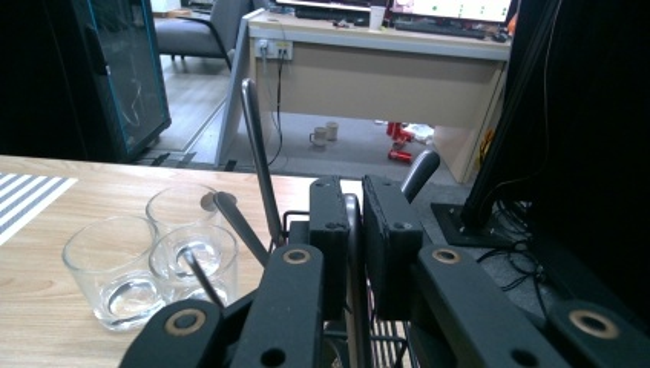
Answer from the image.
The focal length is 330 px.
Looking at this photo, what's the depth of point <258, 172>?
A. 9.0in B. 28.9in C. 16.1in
A. 9.0in
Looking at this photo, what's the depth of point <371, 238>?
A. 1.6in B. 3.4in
B. 3.4in
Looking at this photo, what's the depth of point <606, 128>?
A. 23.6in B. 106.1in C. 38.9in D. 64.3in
C. 38.9in
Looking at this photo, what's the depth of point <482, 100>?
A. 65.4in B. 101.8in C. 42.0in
A. 65.4in
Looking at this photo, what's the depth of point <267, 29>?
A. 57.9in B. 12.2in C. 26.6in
A. 57.9in
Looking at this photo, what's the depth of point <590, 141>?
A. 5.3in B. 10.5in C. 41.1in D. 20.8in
C. 41.1in
